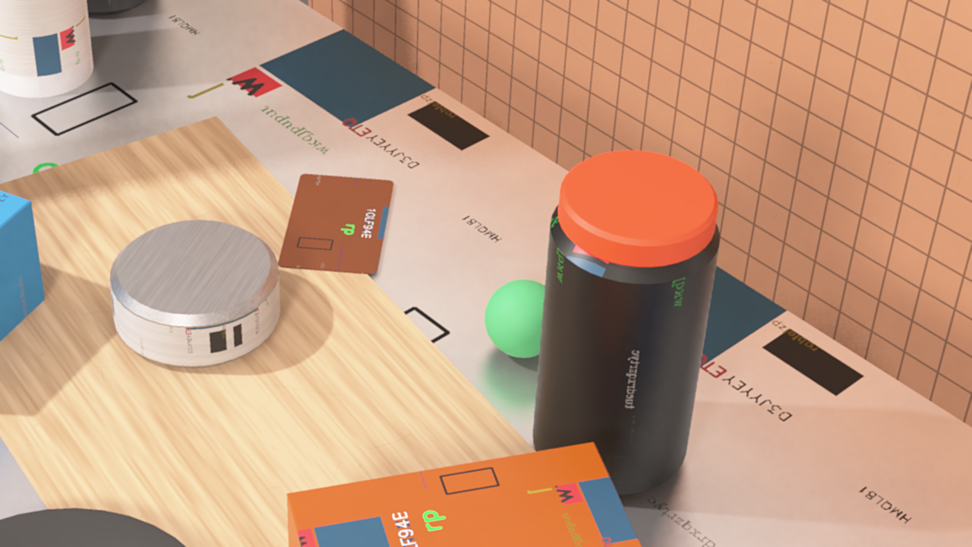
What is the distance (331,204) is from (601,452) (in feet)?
0.870

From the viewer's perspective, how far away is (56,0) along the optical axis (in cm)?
106.4

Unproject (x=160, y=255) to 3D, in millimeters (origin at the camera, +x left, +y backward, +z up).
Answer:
(166, -928, 9)

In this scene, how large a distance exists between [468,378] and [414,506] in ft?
0.572

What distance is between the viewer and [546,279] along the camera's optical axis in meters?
0.815

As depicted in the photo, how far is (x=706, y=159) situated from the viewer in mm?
1340

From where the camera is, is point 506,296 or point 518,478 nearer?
point 518,478

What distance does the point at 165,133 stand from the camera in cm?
107.3

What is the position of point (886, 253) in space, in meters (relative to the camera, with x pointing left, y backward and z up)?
(-0.274, -1.245, 0.014)

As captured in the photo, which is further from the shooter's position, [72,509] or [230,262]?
[230,262]

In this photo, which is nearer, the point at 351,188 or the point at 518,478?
the point at 518,478

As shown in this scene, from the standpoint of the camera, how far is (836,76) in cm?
121.2

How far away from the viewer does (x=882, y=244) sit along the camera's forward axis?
48.99 inches

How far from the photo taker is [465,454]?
87.6 centimetres

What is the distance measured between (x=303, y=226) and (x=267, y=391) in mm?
134

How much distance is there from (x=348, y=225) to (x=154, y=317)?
15.3cm

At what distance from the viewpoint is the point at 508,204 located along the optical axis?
3.398ft

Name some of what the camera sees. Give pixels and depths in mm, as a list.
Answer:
- ball (516, 317): 908 mm
- card (336, 224): 1011 mm
